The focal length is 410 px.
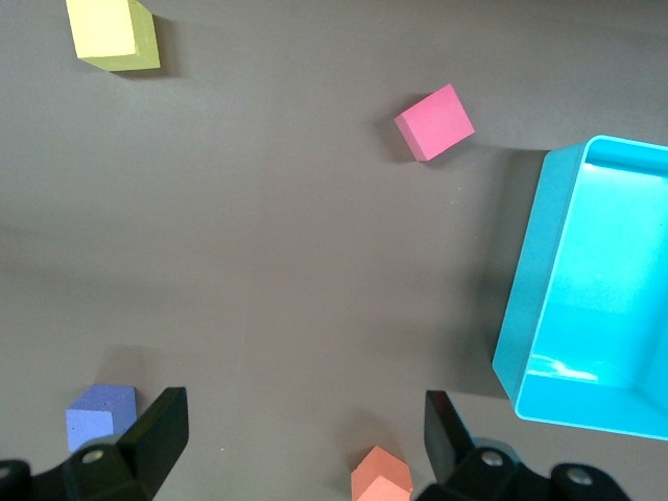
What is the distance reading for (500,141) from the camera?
1.627 ft

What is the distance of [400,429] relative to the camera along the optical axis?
1.898ft

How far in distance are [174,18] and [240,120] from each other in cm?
13.7

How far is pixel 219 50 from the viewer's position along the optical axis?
476 millimetres

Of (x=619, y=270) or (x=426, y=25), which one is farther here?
(x=619, y=270)

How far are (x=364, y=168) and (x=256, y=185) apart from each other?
0.14 meters

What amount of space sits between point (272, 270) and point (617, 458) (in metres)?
0.57

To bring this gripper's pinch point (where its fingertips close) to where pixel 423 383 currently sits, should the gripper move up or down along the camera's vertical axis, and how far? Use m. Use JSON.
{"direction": "down", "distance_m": 0.124}

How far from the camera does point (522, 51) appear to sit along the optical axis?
475mm

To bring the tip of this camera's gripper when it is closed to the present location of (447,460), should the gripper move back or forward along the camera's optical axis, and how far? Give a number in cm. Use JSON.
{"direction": "back", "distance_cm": 4.5}

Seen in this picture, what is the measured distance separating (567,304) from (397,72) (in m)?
0.37

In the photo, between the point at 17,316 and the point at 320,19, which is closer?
the point at 320,19

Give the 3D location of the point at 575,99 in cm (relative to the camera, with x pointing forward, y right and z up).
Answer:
(48.6, 29.0, 18.5)

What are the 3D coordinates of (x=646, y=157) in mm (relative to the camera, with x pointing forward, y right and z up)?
(438, 339, 104)

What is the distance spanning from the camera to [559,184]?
44.4cm

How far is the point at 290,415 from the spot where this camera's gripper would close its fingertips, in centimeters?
44.9

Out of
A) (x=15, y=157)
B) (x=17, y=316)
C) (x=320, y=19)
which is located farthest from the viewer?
(x=17, y=316)

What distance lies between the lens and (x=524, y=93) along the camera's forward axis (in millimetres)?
484

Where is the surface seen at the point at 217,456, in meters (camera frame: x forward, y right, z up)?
(0.589, -0.175, -0.300)

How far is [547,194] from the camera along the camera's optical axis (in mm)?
473

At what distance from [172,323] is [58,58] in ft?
1.16

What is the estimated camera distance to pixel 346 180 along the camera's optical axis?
50.6 centimetres

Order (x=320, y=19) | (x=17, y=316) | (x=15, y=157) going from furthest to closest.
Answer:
(x=17, y=316), (x=15, y=157), (x=320, y=19)

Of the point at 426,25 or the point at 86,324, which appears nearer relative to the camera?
the point at 426,25

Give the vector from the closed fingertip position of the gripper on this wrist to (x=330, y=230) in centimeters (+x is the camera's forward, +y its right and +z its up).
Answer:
(35.5, 0.3, 8.8)

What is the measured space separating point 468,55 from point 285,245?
0.32 meters

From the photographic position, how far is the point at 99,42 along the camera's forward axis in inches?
16.52
